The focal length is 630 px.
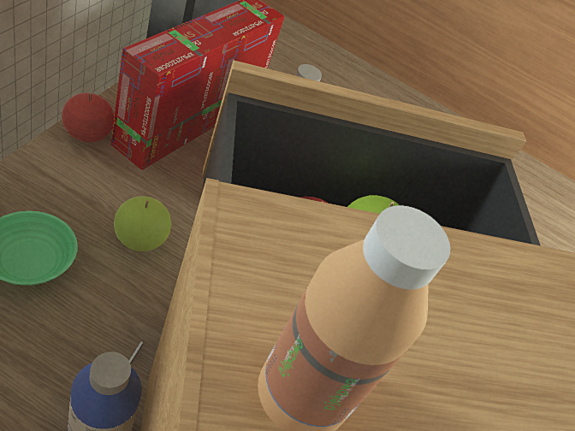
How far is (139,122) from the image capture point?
0.740 metres

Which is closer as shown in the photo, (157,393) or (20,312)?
(157,393)

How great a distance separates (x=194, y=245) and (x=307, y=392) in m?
0.147

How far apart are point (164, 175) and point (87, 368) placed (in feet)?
1.084

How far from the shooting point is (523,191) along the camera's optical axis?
0.992 m

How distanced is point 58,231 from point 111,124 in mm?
166

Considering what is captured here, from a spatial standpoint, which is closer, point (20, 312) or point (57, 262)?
point (20, 312)

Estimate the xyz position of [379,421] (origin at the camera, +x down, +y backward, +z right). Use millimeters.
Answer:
(108, -329, 48)

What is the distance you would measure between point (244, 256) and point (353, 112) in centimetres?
21.7

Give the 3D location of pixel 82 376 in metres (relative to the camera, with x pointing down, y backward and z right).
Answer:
(0.128, -0.502, -0.162)

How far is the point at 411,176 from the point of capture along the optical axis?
588 millimetres

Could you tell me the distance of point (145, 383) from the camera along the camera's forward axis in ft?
2.006

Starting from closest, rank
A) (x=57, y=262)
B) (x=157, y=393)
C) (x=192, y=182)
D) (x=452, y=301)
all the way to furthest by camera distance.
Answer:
(x=452, y=301) → (x=157, y=393) → (x=57, y=262) → (x=192, y=182)

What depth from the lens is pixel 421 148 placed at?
561mm

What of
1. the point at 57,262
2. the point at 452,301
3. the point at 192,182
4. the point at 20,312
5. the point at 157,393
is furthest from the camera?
the point at 192,182

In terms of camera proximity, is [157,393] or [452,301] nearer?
[452,301]

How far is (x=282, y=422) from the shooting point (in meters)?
0.307

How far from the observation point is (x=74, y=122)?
75.1cm

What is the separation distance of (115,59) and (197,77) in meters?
0.590

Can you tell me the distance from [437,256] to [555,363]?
0.692 feet

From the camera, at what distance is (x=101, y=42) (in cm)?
118.5

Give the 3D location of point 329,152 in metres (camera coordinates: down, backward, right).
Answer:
(-0.057, -0.565, 0.038)

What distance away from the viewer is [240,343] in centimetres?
33.5
